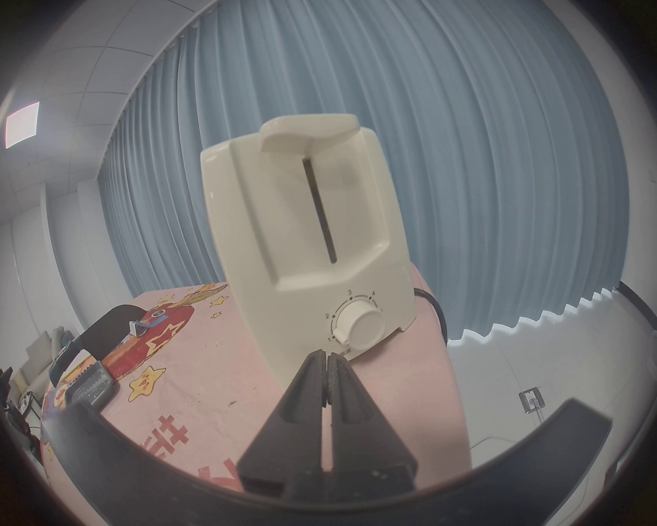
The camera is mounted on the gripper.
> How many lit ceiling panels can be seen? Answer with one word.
One
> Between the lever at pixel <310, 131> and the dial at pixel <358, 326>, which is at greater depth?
The dial.
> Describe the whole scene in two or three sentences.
A cream-coloured toaster stands on a table covered with a pink cloth decorated with cartoon stars, with black gripper jaws just in front of it. Behind it hangs a long blue pleated curtain. The room has pale walls, a tiled ceiling and a lit ceiling panel at the left.
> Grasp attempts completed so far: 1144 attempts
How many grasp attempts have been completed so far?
So far, 1144 grasp attempts have been completed.
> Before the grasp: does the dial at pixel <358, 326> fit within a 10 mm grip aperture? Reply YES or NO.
NO.
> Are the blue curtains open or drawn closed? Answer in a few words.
Drawn closed.
